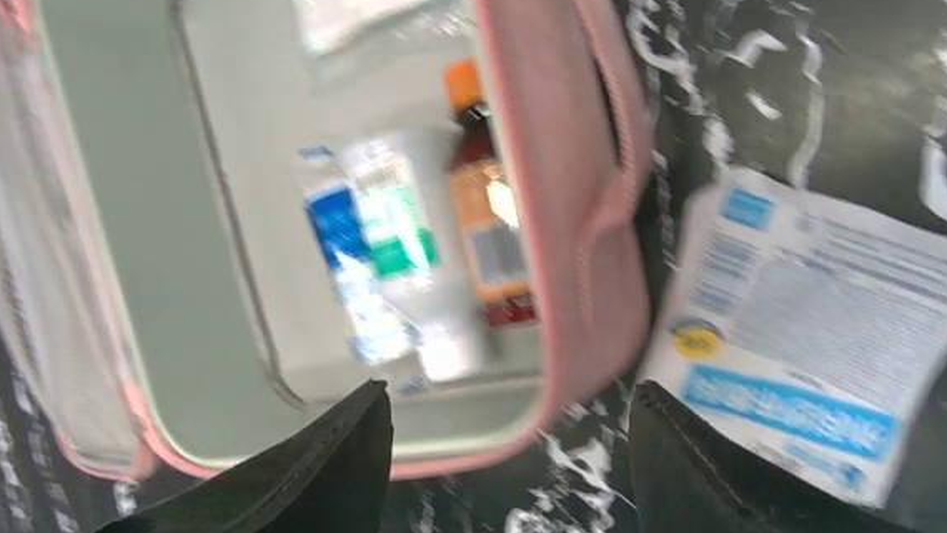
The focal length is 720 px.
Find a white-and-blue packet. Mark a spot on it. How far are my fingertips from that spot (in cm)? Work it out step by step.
Where the fingertips would meet: at (479, 388), depth ≈ 14.9 cm
White-and-blue packet: at (809, 328), depth ≈ 24.9 cm
Forward = object depth - fingertip depth = 24.9 - 14.9 = 10.0 cm
Right of the fingertips ≈ 10.9 cm
Down from the fingertips ≈ -0.8 cm
Total distance = √(forward² + right² + down²) = √(10.0² + 10.9² + (-0.8)²) = 14.8 cm
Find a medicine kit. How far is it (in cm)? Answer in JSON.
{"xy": [568, 145], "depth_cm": 23.5}
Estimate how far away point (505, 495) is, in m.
0.345
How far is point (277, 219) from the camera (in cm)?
37.0
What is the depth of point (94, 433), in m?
0.410
